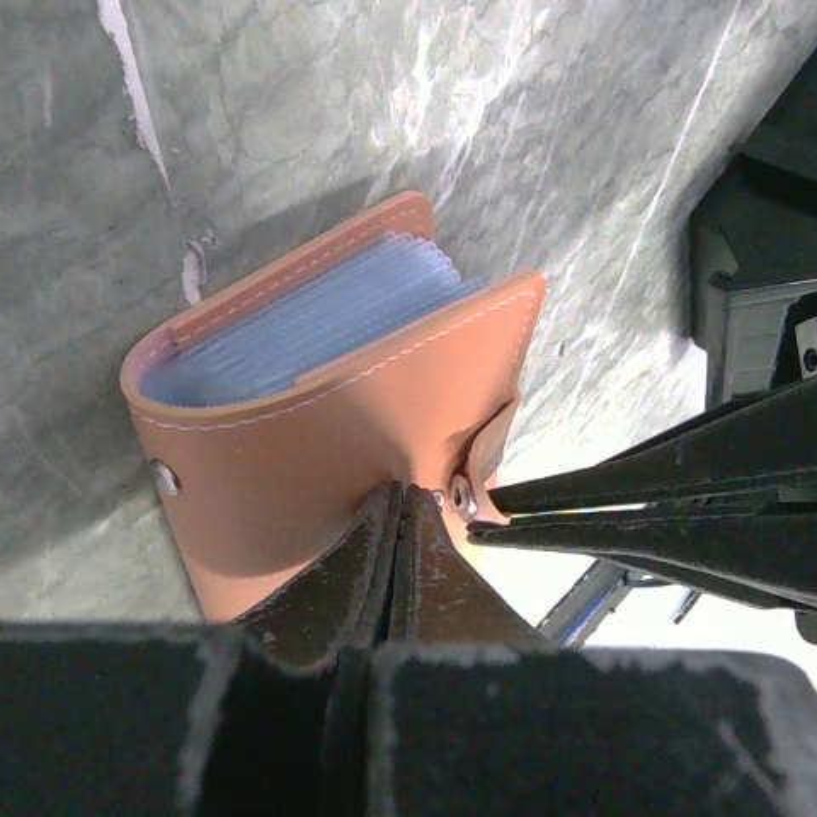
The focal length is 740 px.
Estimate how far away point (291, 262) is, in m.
0.127
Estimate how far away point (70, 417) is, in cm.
11.4
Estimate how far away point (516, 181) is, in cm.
17.2
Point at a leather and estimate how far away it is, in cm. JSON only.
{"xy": [278, 460], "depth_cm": 11.8}
